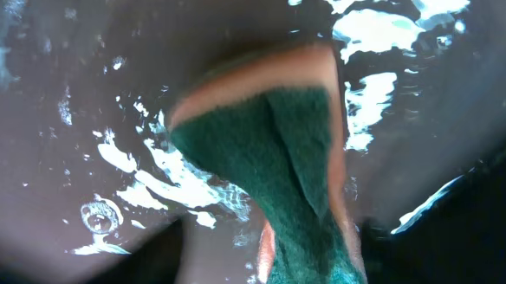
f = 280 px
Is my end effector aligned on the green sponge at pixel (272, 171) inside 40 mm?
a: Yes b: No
a
